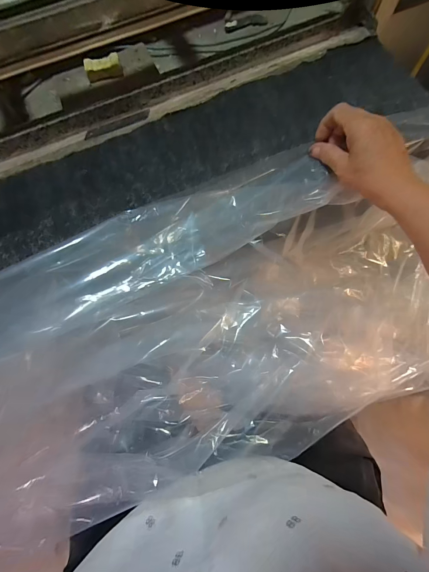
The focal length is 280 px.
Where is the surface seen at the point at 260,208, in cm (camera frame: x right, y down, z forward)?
(5.7, -9.7, 35.4)

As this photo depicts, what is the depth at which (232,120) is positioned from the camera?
394mm

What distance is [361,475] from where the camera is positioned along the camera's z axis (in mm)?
376

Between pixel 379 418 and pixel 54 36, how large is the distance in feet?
3.335

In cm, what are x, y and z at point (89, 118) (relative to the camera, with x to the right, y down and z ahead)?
(-17.5, -23.5, 39.3)

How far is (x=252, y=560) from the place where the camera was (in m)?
0.216

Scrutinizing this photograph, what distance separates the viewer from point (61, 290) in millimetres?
292

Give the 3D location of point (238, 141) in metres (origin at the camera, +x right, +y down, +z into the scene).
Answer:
(0.033, -0.200, 0.387)

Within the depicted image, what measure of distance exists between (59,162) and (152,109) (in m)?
0.154

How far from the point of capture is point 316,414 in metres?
0.370

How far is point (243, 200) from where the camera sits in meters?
0.356

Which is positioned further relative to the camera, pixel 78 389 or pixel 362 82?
pixel 362 82

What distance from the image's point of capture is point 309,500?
25.5cm

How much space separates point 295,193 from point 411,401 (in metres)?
0.673

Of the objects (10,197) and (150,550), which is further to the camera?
(10,197)

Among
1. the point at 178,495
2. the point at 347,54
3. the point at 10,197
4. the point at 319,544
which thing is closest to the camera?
the point at 319,544

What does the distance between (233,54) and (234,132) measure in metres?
0.121

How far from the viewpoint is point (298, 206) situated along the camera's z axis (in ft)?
1.151

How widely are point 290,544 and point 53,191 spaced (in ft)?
1.476

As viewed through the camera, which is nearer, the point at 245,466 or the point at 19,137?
the point at 245,466

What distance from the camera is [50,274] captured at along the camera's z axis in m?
0.284

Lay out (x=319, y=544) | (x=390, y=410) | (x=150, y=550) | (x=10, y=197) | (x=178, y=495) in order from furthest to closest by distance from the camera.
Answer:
(x=390, y=410), (x=10, y=197), (x=178, y=495), (x=150, y=550), (x=319, y=544)

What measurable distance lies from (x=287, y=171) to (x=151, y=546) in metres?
0.447
